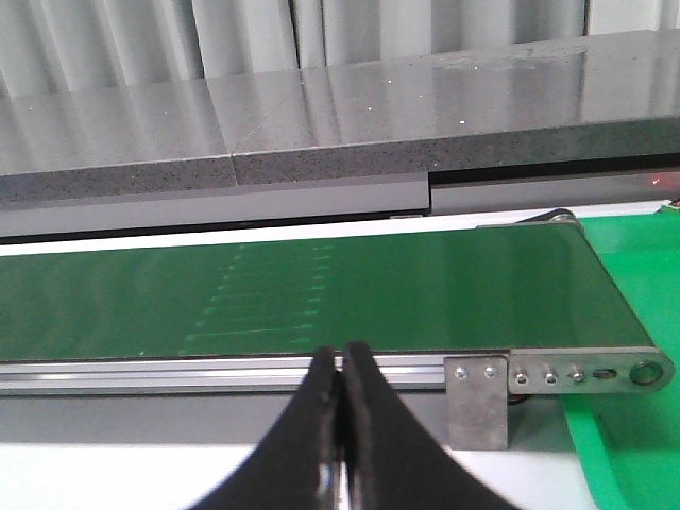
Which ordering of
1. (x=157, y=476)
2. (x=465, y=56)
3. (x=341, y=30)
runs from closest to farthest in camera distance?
(x=157, y=476)
(x=465, y=56)
(x=341, y=30)

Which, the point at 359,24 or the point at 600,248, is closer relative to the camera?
the point at 600,248

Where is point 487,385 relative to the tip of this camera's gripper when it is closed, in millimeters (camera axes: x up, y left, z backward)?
(-47, -81, -176)

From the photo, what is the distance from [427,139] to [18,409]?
444mm

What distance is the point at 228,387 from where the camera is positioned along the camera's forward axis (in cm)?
32.0

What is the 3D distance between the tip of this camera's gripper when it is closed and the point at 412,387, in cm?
19.9

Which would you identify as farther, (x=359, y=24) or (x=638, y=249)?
(x=359, y=24)

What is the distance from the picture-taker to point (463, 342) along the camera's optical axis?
296 millimetres

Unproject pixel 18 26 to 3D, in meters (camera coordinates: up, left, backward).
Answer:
(0.490, 0.720, -1.192)

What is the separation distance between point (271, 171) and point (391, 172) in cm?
13.7

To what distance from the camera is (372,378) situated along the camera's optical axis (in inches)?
3.75

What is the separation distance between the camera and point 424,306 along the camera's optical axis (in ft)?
1.091

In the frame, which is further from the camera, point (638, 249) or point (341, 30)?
point (341, 30)

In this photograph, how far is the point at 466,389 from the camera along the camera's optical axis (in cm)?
29.7

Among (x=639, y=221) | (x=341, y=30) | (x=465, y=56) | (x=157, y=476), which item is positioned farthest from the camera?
(x=341, y=30)

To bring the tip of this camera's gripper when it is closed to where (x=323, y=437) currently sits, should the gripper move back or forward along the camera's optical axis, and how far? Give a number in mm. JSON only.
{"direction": "back", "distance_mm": 39}

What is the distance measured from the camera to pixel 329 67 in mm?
1083

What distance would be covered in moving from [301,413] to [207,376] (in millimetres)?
250

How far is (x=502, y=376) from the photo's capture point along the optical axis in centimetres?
28.9

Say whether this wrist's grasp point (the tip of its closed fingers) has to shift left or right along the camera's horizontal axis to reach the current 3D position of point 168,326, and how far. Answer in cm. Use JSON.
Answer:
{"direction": "left", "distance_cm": 11.4}

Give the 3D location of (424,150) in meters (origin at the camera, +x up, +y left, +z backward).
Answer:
(0.100, -0.095, -0.567)

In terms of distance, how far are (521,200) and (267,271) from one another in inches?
13.40

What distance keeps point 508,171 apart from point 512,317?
0.323 metres

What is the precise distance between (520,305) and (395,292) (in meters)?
0.078

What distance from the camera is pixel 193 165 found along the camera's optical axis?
605 mm

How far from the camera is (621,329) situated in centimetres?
28.8

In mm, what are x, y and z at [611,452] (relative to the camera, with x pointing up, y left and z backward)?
(-119, -156, -299)
